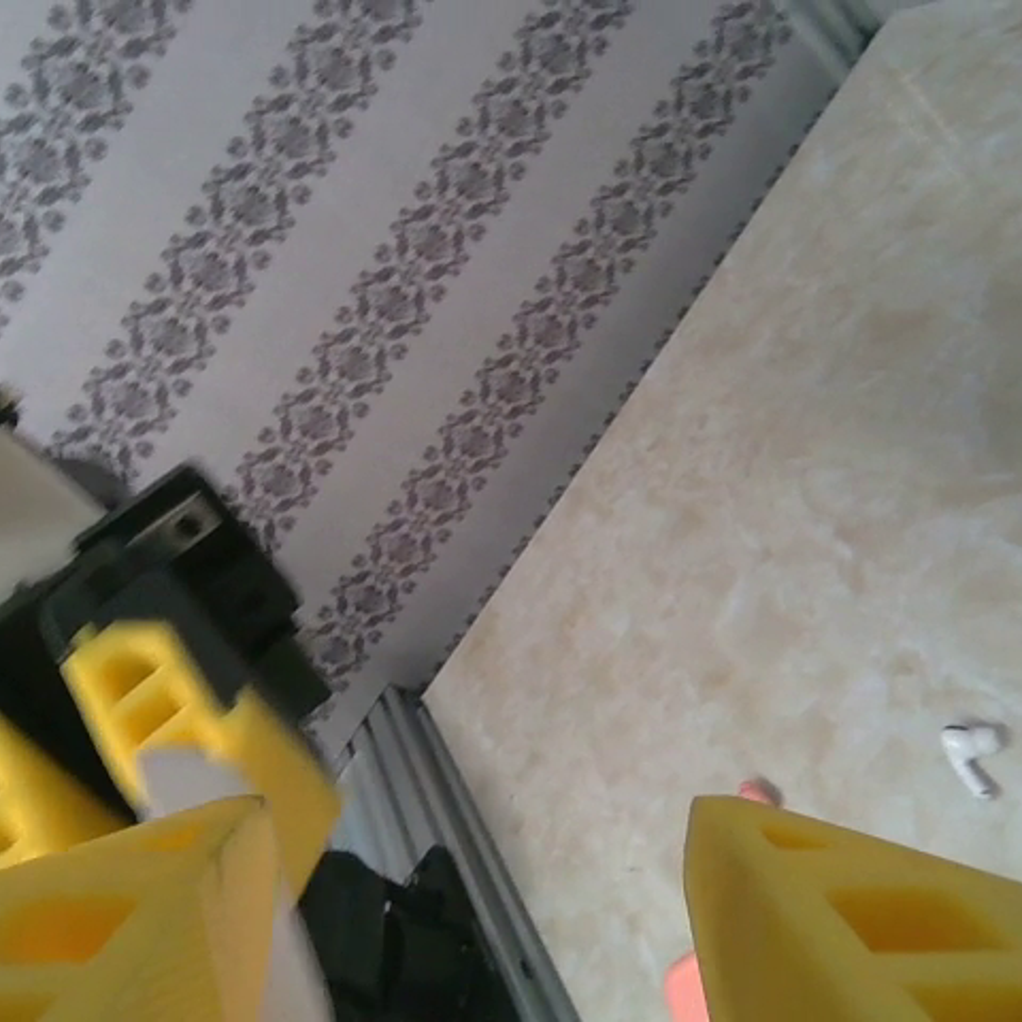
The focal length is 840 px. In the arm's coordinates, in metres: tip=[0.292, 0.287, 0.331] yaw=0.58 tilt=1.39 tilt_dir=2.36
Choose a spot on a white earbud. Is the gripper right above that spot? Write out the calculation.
White earbud: at (967, 744)
Going straight down, the gripper lands: right of the picture
Error right in the picture ≈ -0.035 m
Error up in the picture ≈ 0.159 m
Picture right, in the arm's axes = (cos(yaw), sin(yaw)) = (cos(0.58), sin(0.58)) = (0.836, 0.548)
Picture up, in the arm's axes = (-sin(yaw), cos(yaw)) = (-0.548, 0.836)
Move = error right * picture right + error up * picture up = -0.035 * (0.836, 0.548) + 0.159 * (-0.548, 0.836) = (-0.116, 0.114) m
Target = tip + move = (0.292, 0.287) + (-0.116, 0.114) = (0.176, 0.401) m
Distance to move = sqrt((-0.116)^2 + 0.114^2) = 0.163 m
Lined up (within 0.02 m)? 0.163 >= 0.02, so no
